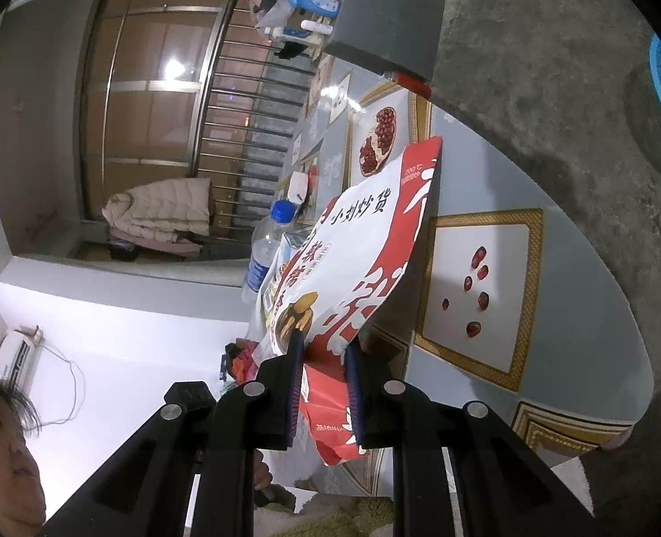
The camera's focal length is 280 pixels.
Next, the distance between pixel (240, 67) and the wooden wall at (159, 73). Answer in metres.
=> 0.770 metres
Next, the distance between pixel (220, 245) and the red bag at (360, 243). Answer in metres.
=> 2.267 metres
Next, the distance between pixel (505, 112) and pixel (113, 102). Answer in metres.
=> 2.961 metres
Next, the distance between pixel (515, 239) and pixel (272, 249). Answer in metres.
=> 0.353 metres
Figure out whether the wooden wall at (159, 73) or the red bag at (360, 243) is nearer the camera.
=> The red bag
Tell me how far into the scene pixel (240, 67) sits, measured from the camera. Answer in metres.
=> 1.756 metres
